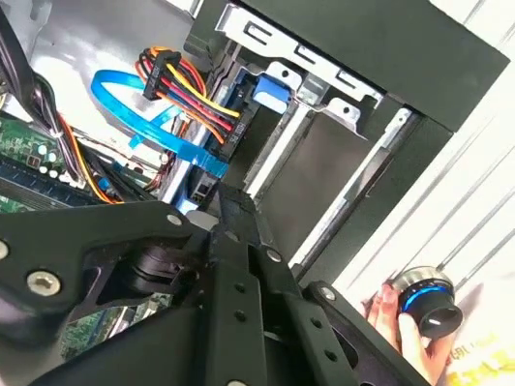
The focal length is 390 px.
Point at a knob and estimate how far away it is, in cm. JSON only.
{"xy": [427, 303], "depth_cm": 39.5}
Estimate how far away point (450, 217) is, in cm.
39.9
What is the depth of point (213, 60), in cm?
30.4
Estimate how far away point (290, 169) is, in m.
0.33
